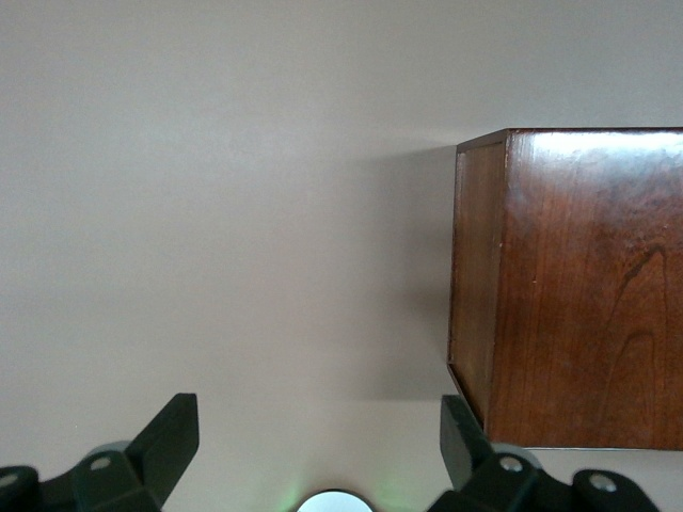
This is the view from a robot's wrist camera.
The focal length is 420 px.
| real distance the box at pixel (576, 288) to the spot at (307, 276) | 371 mm |
| viewer distance to the box at pixel (576, 288) | 422 mm |
| the spot at (183, 463) depth estimate | 137 mm |
| nearer to lens (the spot at (590, 43) / the spot at (510, 166)) | the spot at (510, 166) |
| line length the spot at (510, 166) to the spot at (66, 494) | 407 mm |
| the spot at (307, 276) observed depth | 645 mm |
